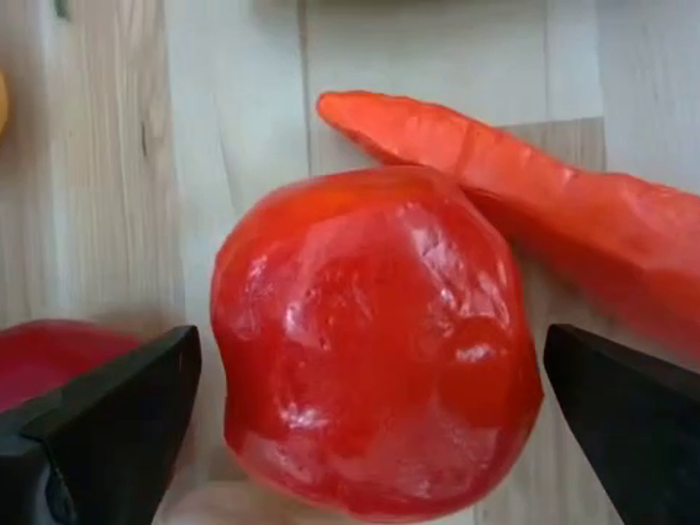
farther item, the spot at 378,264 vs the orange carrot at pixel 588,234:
The orange carrot at pixel 588,234.
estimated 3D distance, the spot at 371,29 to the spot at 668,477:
13.6 cm.
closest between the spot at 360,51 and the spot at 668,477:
The spot at 668,477.
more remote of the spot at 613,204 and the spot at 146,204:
The spot at 146,204.
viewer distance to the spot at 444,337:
9.6 cm.
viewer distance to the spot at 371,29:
14.8 cm.
